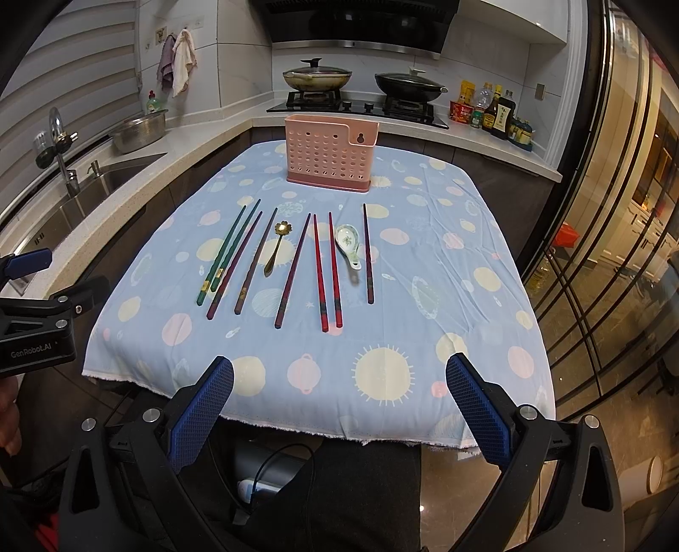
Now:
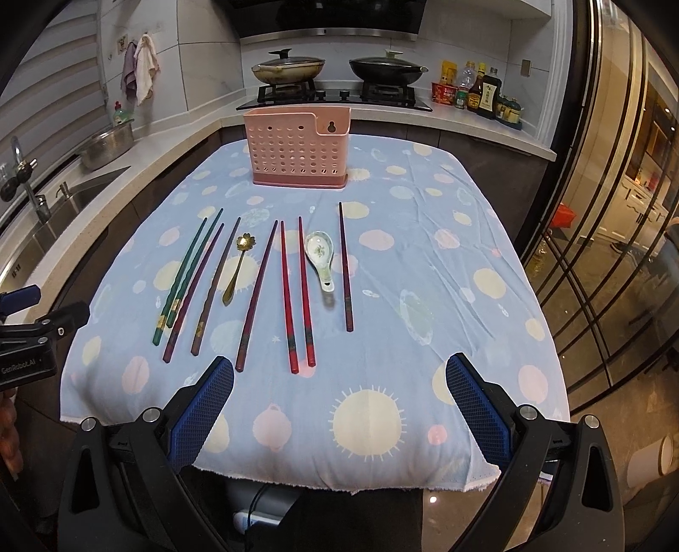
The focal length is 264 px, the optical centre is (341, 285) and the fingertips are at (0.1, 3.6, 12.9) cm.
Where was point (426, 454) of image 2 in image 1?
[430, 404]
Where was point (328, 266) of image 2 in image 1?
[354, 252]
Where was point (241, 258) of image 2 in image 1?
[279, 240]
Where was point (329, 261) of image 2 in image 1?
[355, 249]
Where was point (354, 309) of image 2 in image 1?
[374, 287]
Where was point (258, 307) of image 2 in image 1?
[295, 279]
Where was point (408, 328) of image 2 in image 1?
[418, 305]
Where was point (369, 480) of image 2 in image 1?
[381, 427]
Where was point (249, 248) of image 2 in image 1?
[286, 233]
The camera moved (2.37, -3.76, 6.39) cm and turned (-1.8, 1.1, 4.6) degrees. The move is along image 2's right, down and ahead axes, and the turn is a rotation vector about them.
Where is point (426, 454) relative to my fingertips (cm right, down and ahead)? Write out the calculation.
Match in image 1: (430, 404)
Lens distortion: too large to triangulate
Depth by eye ~ 18.7 cm
Right of the camera ~ 7.4 cm
Down from the camera ~ 14.7 cm
Offset = (right, down, depth) - fingertips = (7.4, 14.7, 18.7) - (0.1, 3.6, 12.9) = (7.3, 11.1, 5.8) cm
If I closed now, would that point be between the fingertips? no
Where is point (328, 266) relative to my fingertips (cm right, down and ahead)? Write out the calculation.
Match in image 1: (354, 252)
Lens distortion: small
With the camera's turn undone = (354, 252) rotated by (1.8, -1.1, -4.6) degrees = (346, 243)
Shift in y = 243 - 266 = -23 px
Pixels from centre = 243 - 285 = -42 px
Depth = (focal length * move down - pixels from centre * move ahead) / shift = (264 * (-3.76) - (-42) * 6.39) / (-23) = (-992.64 - (-268.38)) / (-23) = -724.26 / (-23) = 31.5 cm
Right of the camera = (x - centre x) * depth / focal length = (328 - 341) * 31.5 / 264 = -1.6 cm
Down from the camera = (y - centre y) * depth / focal length = (266 - 285) * 31.5 / 264 = -2.3 cm
Offset = (right, down, depth) - fingertips = (-1.6, -2.3, 31.5) - (0.1, 3.6, 12.9) = (-1.7, -5.9, 18.6) cm
If I closed now, would that point be between the fingertips? no
